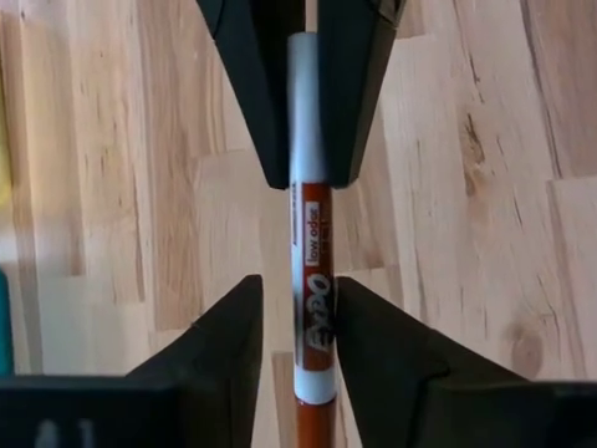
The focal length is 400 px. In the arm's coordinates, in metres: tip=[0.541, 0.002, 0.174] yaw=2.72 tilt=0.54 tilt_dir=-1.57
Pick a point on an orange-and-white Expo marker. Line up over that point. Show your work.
Orange-and-white Expo marker: at (311, 269)
Spot straight below the gripper: (304, 298)
Error right in the picture ~ 0.003 m
Error up in the picture ~ 0.007 m
Picture right, in the arm's axes = (cos(yaw), sin(yaw)) = (cos(2.72), sin(2.72)) = (-0.912, 0.409)
Picture up, in the arm's axes = (-sin(yaw), cos(yaw)) = (-0.409, -0.912)
Move = error right * picture right + error up * picture up = 0.003 * (-0.912, 0.409) + 0.007 * (-0.409, -0.912) = (-0.006, -0.005) m
Goal = tip + move = (0.541, 0.002) + (-0.006, -0.005) = (0.535, -0.003) m
Distance to move = sqrt((-0.006)**2 + (-0.005)**2) = 0.008 m
Lined up before moving (within 0.02 m)? 0.008 < 0.02, so yes
